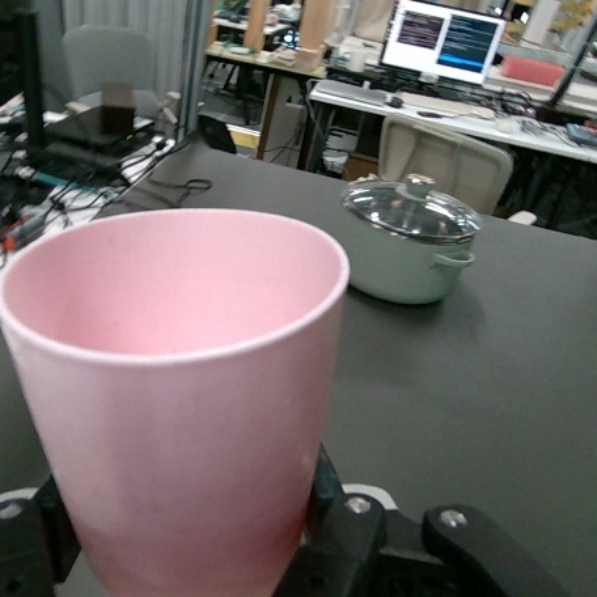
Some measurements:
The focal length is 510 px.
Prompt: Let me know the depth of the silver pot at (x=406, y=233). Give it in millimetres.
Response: 798

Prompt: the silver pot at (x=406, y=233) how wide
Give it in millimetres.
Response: 209

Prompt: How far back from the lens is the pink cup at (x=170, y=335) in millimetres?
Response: 139

